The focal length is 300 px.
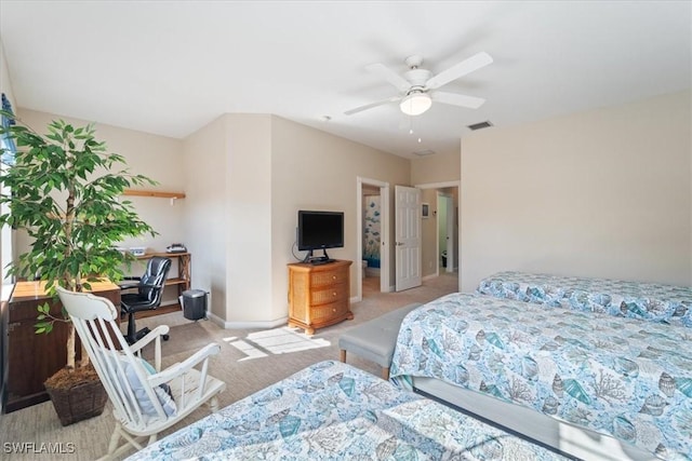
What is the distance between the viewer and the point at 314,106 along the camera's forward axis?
3.44m

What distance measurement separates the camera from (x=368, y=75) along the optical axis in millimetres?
2711

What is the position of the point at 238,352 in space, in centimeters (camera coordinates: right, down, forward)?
(-110, 125, 301)

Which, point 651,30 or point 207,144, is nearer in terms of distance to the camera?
point 651,30

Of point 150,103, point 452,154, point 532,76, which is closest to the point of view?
point 532,76

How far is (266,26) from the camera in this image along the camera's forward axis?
2053mm

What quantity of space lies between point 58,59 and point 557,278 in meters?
5.22

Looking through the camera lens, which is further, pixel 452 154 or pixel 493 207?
pixel 452 154

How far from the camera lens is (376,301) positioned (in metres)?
4.94

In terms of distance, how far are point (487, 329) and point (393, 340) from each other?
693mm

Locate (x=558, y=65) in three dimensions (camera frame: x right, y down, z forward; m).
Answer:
(1.84, -1.43, 2.56)

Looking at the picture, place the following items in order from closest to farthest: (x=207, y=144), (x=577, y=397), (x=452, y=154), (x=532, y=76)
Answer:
(x=577, y=397) < (x=532, y=76) < (x=207, y=144) < (x=452, y=154)

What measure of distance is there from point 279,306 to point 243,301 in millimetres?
446

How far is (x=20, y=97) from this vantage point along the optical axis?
3211 mm

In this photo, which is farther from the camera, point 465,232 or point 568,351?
point 465,232

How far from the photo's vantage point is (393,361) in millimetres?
2115

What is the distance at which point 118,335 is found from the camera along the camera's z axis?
1.35 m

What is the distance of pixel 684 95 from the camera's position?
120 inches

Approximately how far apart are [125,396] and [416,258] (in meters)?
5.36

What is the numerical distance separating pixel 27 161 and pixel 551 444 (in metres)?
3.31

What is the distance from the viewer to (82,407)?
1934 mm

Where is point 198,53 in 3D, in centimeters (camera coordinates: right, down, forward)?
(-119, -143, 238)

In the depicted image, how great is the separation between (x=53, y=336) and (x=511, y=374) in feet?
10.4
